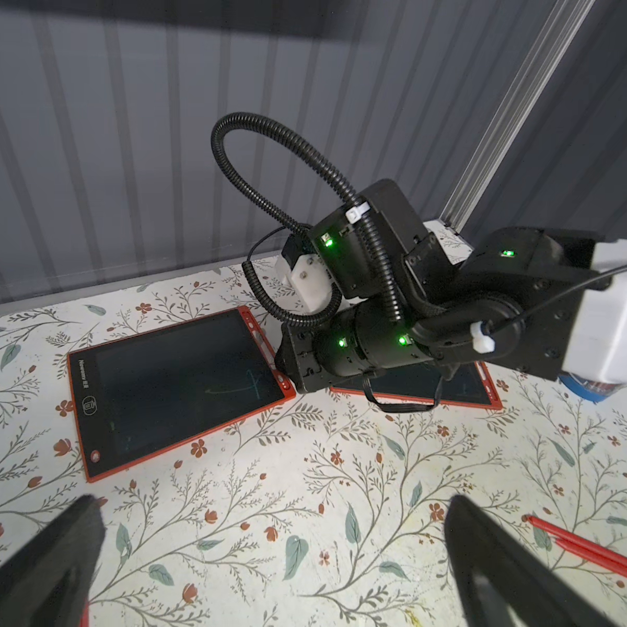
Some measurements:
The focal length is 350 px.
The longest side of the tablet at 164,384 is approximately 22.1 cm.
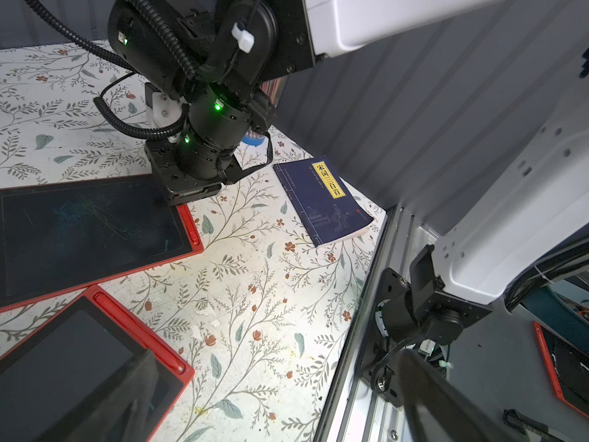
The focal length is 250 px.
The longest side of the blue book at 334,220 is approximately 18.5 cm.
